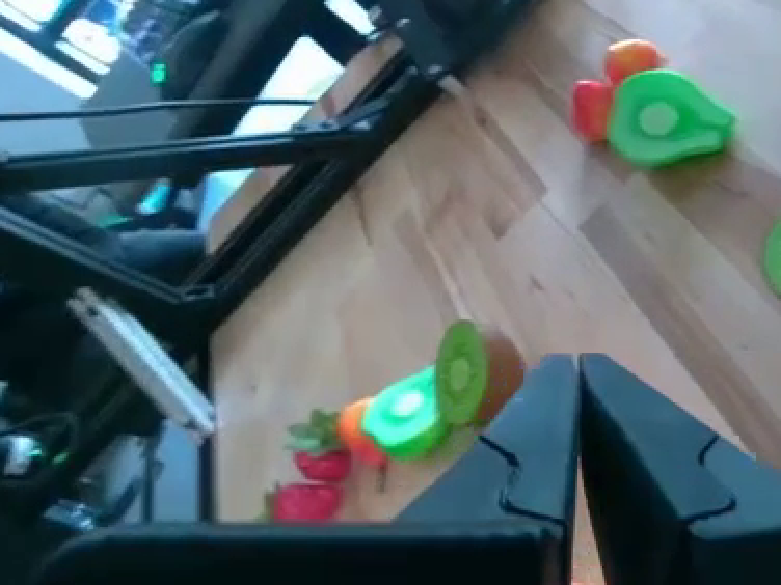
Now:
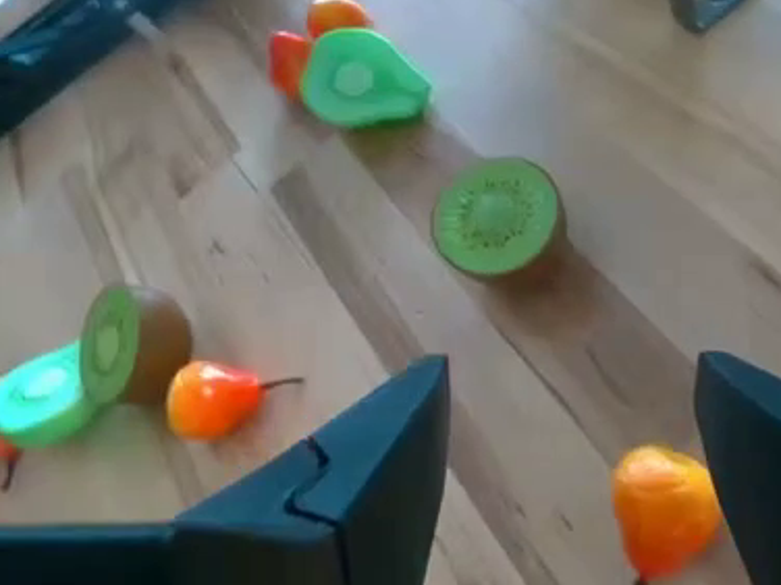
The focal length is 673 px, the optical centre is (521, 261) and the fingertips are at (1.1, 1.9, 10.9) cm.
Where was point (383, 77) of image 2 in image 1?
[686, 114]
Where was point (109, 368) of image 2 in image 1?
[461, 395]
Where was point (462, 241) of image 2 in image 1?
out of view
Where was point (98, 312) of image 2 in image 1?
[448, 345]
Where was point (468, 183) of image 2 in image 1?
out of view
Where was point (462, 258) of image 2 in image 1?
out of view
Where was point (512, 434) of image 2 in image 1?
out of view
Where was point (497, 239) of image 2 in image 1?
out of view
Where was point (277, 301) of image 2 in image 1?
[598, 335]
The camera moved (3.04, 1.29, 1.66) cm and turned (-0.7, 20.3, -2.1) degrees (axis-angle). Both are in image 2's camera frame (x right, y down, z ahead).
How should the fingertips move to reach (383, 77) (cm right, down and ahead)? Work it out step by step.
Same point in image 1: (686, 114)
Lens distortion: small
With the camera's turn undone = (686, 114) rotated by (0.7, -20.3, 2.1) degrees = (450, 111)
Disparity in x = 450 - 383 = 67 px
Pixels from centre = 450 - 521 = -71 px
Depth = (focal length * move right - pixels from centre * move ahead) / disparity = (673 * 3.04 - (-71) * 1.66) / 67 = (2045.92 - (-117.86)) / 67 = 2163.78 / 67 = 32.3 cm
Right of the camera = (x - centre x) * depth / focal length = (383 - 521) * 32.3 / 673 = -6.6 cm
Down from the camera = (y - centre y) * depth / focal length = (77 - 261) * 32.3 / 673 = -8.8 cm
Offset = (right, down, depth) - fingertips = (-6.6, -8.8, 32.3) - (1.1, 1.9, 10.9) = (-7.7, -10.7, 21.4) cm
Would closing now pinch that exact spot? no
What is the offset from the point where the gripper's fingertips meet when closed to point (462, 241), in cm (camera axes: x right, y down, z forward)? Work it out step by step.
Same point in image 1: out of view, so can't triangulate
Depth by eye ≈ 24.1 cm
Right of the camera = (x - centre x) * depth / focal length = (462 - 521) * 24.1 / 673 = -2.1 cm
Down from the camera = (y - centre y) * depth / focal length = (241 - 261) * 24.1 / 673 = -0.7 cm
Offset = (right, down, depth) - fingertips = (-2.1, -0.7, 24.1) - (1.1, 1.9, 10.9) = (-3.2, -2.6, 13.2) cm
Would closing now pinch that exact spot? no
